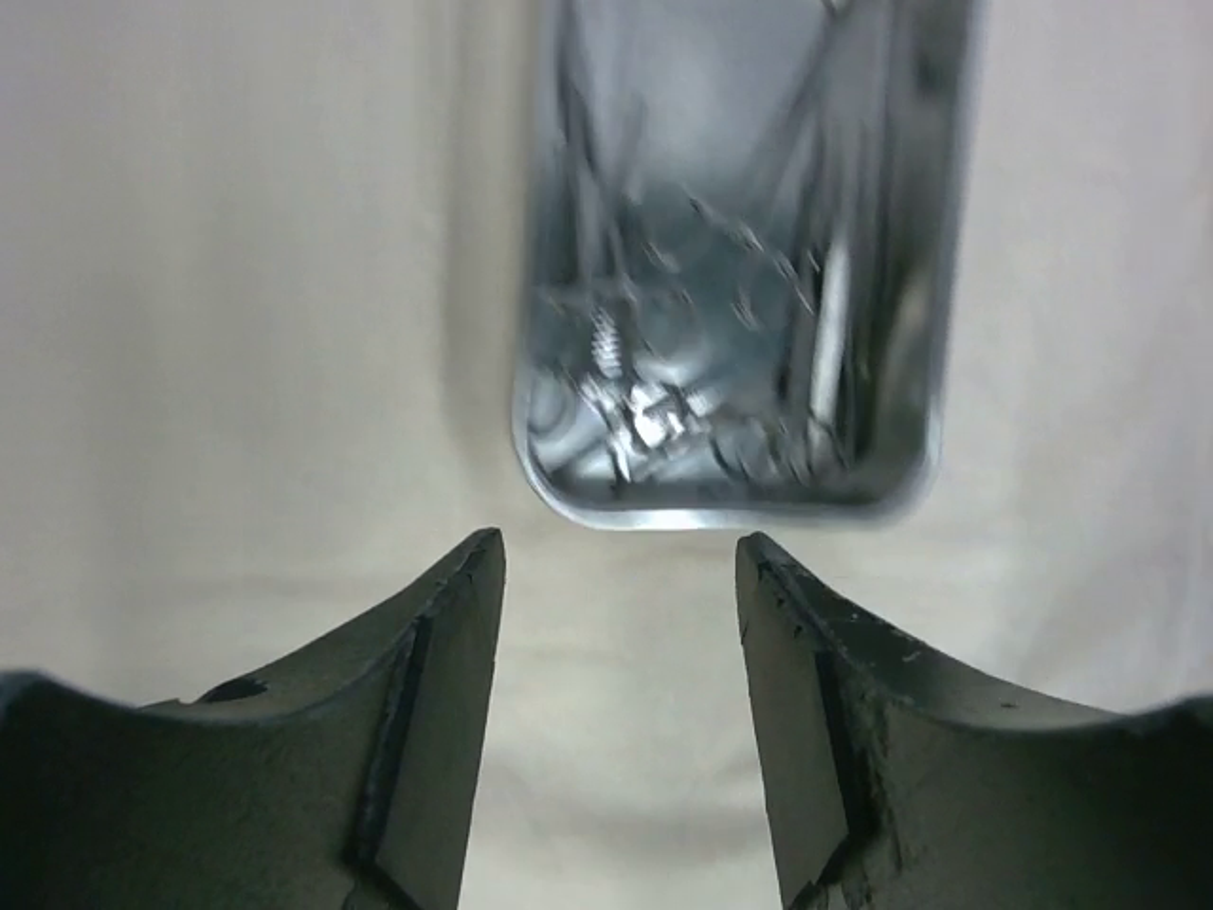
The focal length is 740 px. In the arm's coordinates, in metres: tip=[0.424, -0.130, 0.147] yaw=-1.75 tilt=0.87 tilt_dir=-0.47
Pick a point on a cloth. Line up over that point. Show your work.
Cloth: pixel (262, 198)
Where the gripper would land: (514, 495)
Gap right in the picture ≈ -0.081 m
Gap up in the picture ≈ 0.098 m
Picture right, in the arm's axes = (cos(yaw), sin(yaw)) = (cos(-1.75), sin(-1.75)) = (-0.178, -0.984)
Picture up, in the arm's axes = (-sin(yaw), cos(yaw)) = (0.984, -0.178)
Move = gap right × picture right + gap up × picture up = -0.081 × (-0.178, -0.984) + 0.098 × (0.984, -0.178) = (0.111, 0.062) m
Target = tip + move = (0.424, -0.130) + (0.111, 0.062) = (0.535, -0.068) m
Length of the move = √(0.111² + 0.062²) = 0.127 m
Lined up before the move (within 0.02 m)? 0.127 ≥ 0.02, so no
